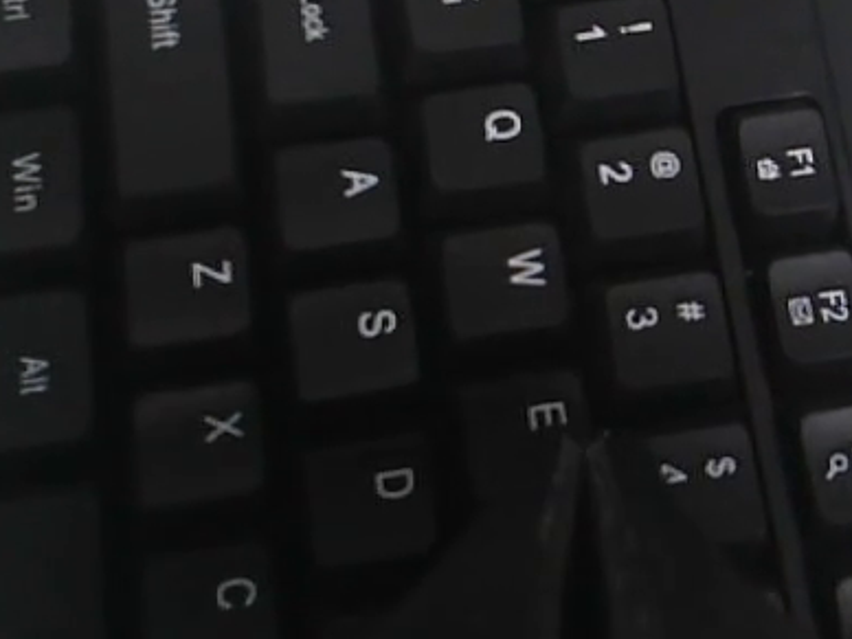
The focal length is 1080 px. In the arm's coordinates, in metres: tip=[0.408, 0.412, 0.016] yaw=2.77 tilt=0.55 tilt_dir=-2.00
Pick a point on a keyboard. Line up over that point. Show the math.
Keyboard: at (293, 200)
Where the gripper would land: (576, 567)
Offset right in the picture ≈ -0.036 m
Offset up in the picture ≈ 0.044 m
Picture right, in the arm's axes = (cos(yaw), sin(yaw)) = (cos(2.77), sin(2.77)) = (-0.932, 0.363)
Picture up, in the arm's axes = (-sin(yaw), cos(yaw)) = (-0.363, -0.932)
Move = offset right × picture right + offset up × picture up = -0.036 × (-0.932, 0.363) + 0.044 × (-0.363, -0.932) = (0.018, -0.054) m
Goal = tip + move = (0.408, 0.412) + (0.018, -0.054) = (0.426, 0.358) m
Distance to move = √(0.018² + (-0.054)²) = 0.057 m
Lined up before moving (within 0.02 m)? 0.057 ≥ 0.02, so no
